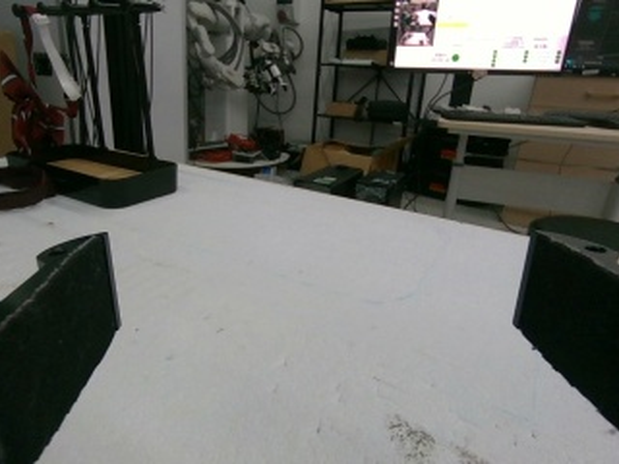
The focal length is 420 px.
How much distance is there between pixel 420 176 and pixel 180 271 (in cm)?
271.1

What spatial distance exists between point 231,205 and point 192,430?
11.26 inches

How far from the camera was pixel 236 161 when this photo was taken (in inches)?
118.21

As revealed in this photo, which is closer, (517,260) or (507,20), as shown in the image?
(517,260)

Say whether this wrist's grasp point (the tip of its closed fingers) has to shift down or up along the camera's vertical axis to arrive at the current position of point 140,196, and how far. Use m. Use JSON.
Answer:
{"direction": "up", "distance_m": 0.043}

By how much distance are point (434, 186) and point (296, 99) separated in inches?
53.80

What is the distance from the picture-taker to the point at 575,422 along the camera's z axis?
18.9 centimetres

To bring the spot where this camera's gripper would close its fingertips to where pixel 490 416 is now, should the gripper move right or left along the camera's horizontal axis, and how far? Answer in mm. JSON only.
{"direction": "right", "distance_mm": 79}

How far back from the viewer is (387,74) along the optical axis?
10.365 feet

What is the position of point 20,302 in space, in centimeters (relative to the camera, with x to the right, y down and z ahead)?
(-4.3, 1.1, 5.9)

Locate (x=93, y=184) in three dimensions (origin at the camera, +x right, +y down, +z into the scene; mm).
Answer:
(-208, -46, 388)

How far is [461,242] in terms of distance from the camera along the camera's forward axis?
14.80 inches

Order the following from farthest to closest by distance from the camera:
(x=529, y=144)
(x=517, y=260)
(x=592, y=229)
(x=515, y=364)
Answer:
(x=529, y=144) → (x=592, y=229) → (x=517, y=260) → (x=515, y=364)

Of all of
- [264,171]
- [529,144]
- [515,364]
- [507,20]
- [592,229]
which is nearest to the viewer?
[515,364]

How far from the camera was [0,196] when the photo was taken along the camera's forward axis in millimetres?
361

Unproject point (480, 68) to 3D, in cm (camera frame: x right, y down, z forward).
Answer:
(62.5, -60.2, 160.0)

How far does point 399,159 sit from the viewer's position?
2856 mm

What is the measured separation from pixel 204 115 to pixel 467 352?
312.0cm

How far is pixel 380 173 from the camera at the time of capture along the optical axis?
6.594ft

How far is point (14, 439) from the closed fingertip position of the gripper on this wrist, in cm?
7.4

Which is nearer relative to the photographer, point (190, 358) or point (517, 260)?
point (190, 358)

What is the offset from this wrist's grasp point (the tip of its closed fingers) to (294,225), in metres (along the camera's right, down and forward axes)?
(-0.012, -0.012, 0.275)

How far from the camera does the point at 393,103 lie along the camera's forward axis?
2925 millimetres

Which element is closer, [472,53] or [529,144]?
[472,53]

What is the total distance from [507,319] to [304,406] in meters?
0.148

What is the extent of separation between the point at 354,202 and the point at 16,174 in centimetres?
37.7

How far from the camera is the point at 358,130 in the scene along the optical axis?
333.3 centimetres
